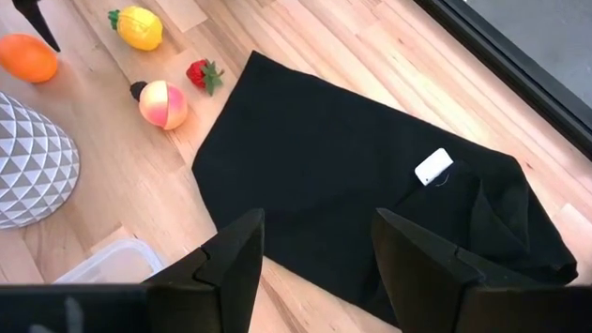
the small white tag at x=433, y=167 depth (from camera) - 35 centimetres.
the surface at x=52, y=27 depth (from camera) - 41 centimetres.
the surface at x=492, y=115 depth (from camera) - 38 centimetres.
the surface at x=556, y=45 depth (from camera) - 147 centimetres.
